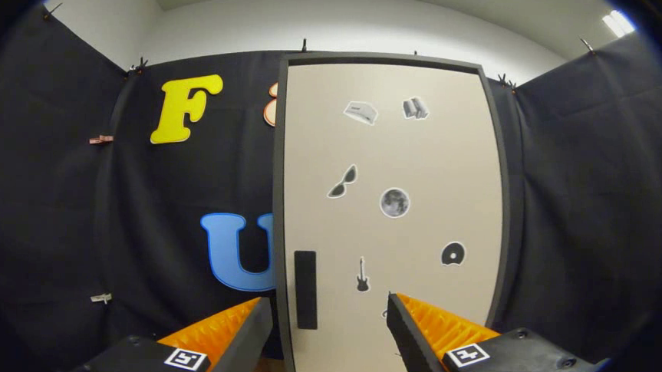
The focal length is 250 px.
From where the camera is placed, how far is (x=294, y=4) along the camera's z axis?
1.10 meters

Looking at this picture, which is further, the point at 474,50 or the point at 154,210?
the point at 474,50

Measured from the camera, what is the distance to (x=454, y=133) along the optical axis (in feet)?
1.18

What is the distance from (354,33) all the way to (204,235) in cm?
131.6

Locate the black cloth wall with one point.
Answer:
(62, 212)

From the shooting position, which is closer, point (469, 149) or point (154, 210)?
point (469, 149)

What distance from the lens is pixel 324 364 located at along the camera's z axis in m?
0.33

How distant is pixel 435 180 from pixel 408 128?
9.9cm

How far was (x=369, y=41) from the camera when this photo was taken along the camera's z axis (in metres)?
1.12

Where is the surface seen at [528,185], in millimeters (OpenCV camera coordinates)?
(889, -10, 882)

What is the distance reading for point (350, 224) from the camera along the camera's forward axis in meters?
0.35

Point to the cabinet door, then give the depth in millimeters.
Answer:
(391,227), 351 millimeters

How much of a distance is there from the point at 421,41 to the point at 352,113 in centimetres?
123.7

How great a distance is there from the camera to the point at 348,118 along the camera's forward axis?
36.7cm

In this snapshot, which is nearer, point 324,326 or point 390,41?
point 324,326

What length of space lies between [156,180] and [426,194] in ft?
3.05

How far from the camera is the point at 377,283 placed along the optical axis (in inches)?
13.49

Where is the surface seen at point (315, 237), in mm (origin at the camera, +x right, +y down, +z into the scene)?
(-22, 84, 351)

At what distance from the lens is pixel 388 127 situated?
0.36 metres
